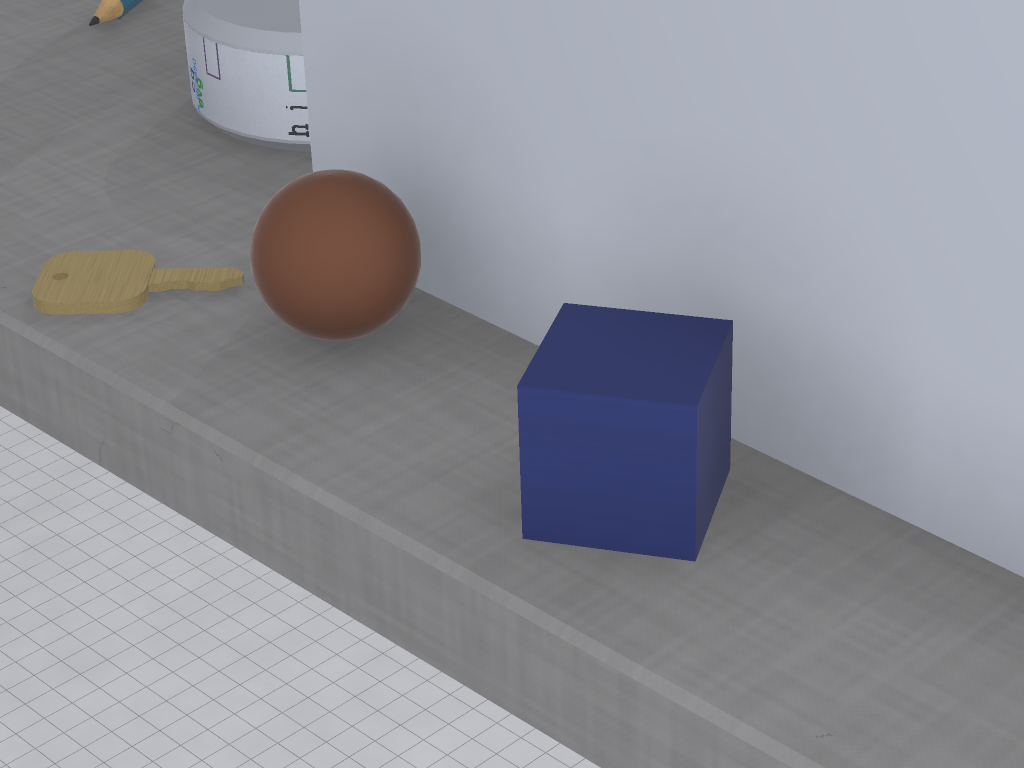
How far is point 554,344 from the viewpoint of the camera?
44.7 cm

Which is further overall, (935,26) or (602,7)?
(602,7)

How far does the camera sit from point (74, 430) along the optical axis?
536mm

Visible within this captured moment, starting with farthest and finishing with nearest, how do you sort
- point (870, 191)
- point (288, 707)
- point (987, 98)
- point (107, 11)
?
point (288, 707), point (107, 11), point (870, 191), point (987, 98)

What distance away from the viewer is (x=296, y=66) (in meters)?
0.606

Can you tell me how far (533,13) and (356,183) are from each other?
0.060 metres

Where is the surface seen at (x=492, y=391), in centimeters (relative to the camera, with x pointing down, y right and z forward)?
(0.2, -0.4, 50.3)

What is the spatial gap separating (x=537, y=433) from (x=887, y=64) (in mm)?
97

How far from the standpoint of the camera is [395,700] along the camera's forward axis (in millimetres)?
1907

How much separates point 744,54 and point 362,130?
13.2cm

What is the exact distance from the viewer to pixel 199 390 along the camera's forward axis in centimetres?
50.7

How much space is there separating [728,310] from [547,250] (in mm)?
55

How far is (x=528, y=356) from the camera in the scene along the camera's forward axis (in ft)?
1.695

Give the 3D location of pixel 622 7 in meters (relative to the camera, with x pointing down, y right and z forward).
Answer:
(-0.077, 0.023, 0.458)

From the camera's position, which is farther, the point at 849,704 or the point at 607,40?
the point at 607,40

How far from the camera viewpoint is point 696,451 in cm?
42.9

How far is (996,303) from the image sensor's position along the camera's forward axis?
41.3 centimetres
